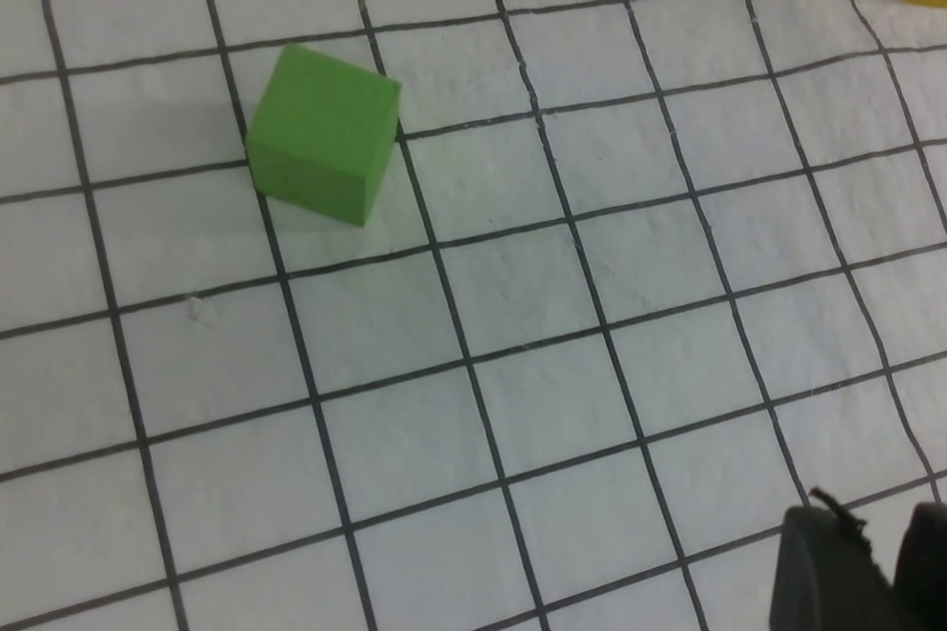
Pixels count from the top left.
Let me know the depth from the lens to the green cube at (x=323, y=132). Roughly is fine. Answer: 24 cm.
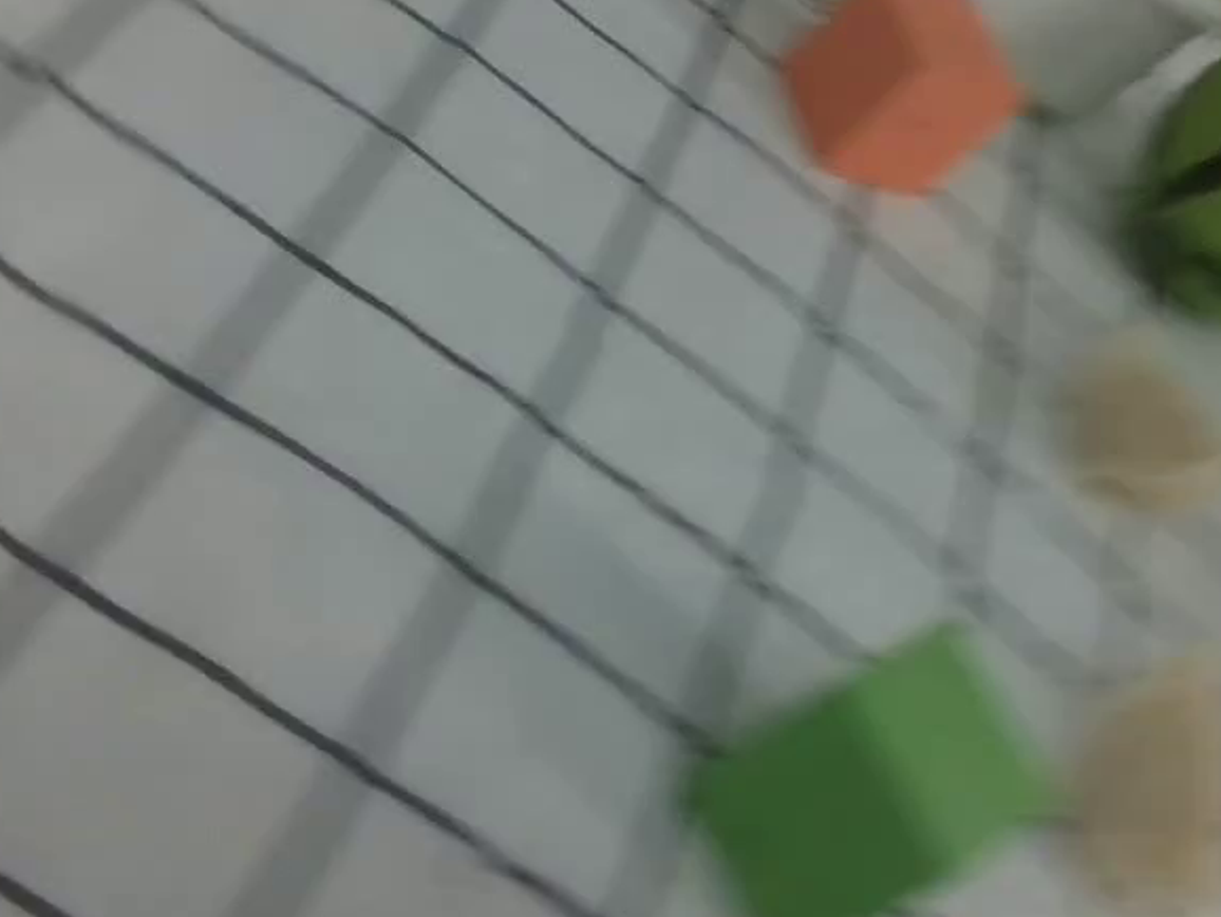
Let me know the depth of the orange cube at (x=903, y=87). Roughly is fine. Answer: 40 cm.
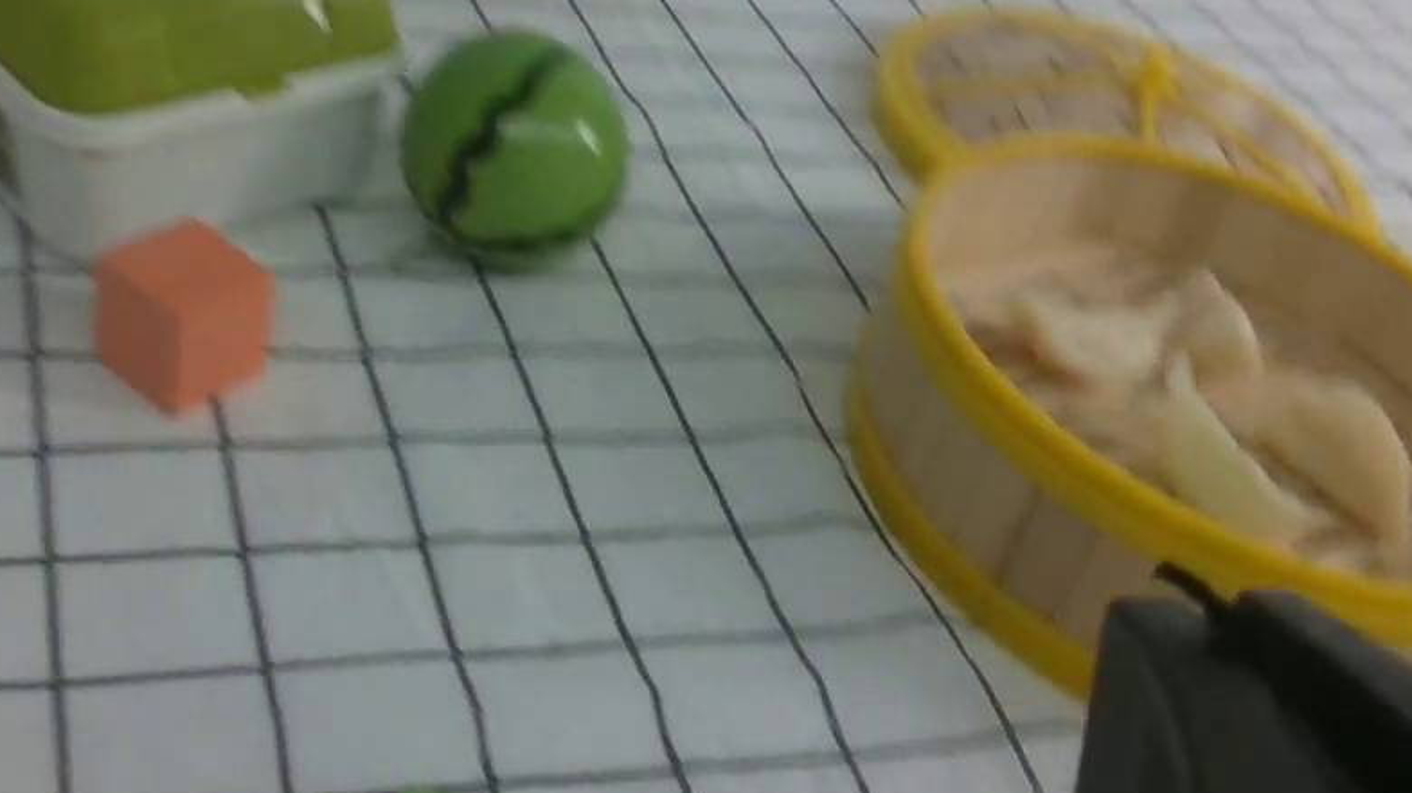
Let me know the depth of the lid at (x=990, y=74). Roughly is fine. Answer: 68 cm.
